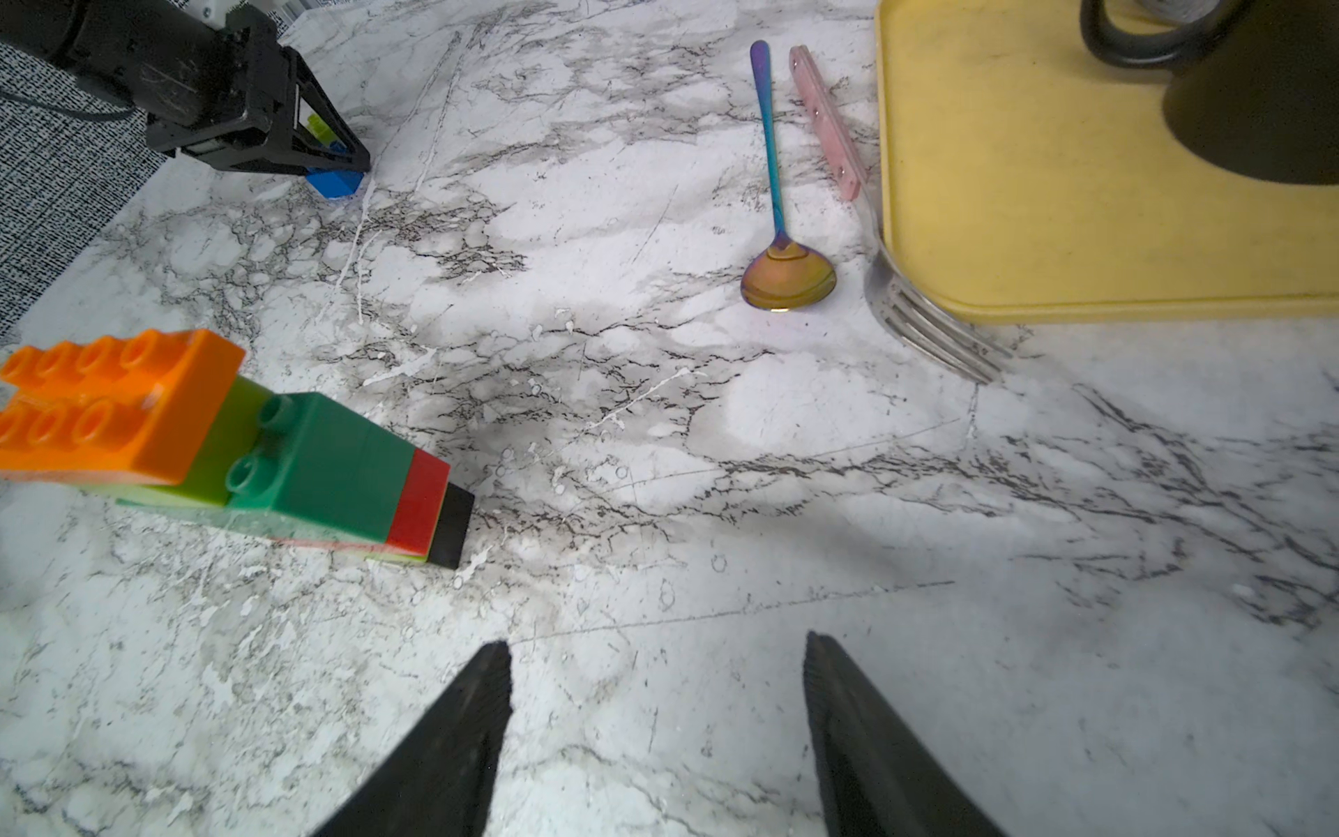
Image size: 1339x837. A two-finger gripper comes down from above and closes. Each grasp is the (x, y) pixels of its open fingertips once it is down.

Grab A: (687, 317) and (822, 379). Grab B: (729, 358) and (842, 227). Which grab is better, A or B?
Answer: B

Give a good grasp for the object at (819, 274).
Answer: [[728, 236], [860, 352]]

